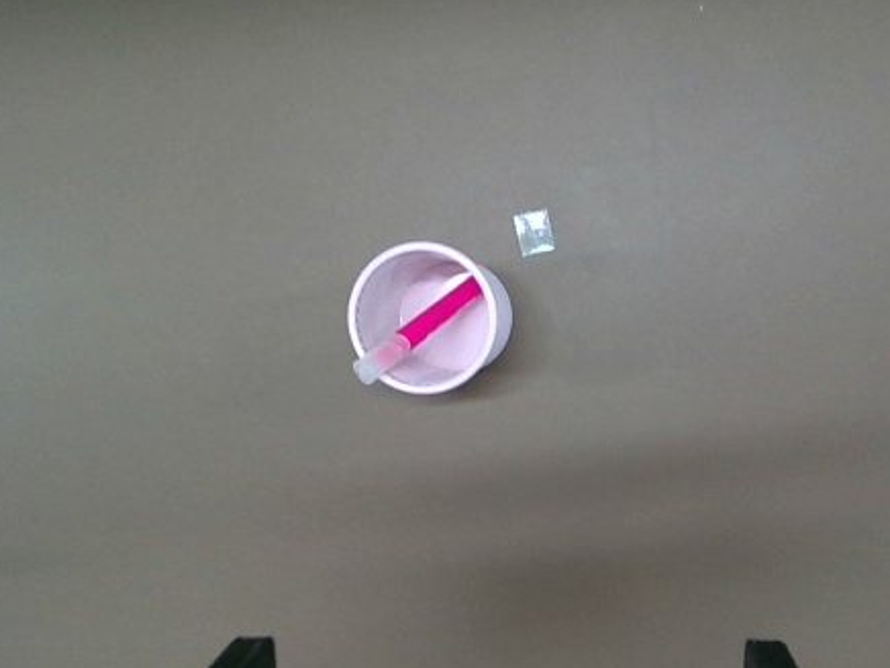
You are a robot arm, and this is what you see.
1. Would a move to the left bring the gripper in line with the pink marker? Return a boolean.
True
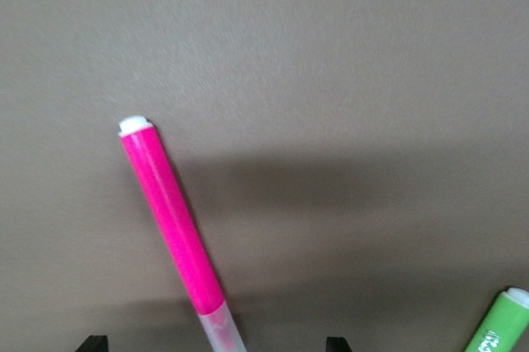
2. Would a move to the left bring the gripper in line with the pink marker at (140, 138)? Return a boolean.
True
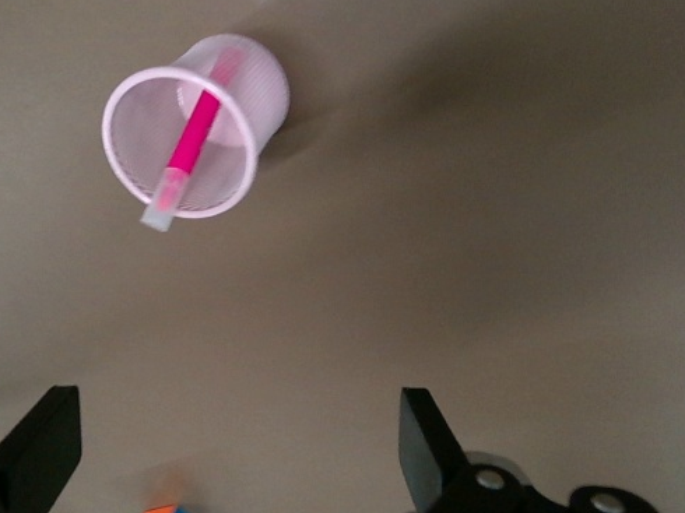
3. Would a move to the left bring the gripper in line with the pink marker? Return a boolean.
True
